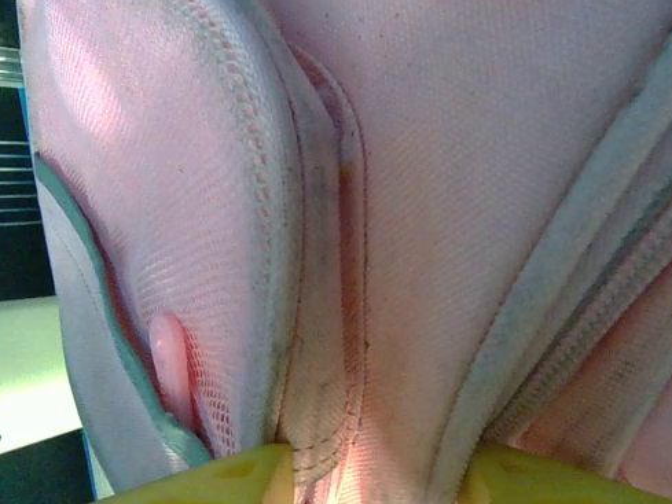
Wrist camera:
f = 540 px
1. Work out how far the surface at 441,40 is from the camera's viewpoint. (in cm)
Approximately 7.4 centimeters.
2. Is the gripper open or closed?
Partly open
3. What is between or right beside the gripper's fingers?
Pink bag fabric
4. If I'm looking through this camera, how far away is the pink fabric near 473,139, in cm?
Approximately 7.4 centimeters.
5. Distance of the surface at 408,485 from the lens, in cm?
Approximately 9.2 centimeters.
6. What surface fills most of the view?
Most of the view is filled by pale pink fabric with seams and a mesh pocket, like the outside of a bag.
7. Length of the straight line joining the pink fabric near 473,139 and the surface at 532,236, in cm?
Approximately 1.6 centimeters.
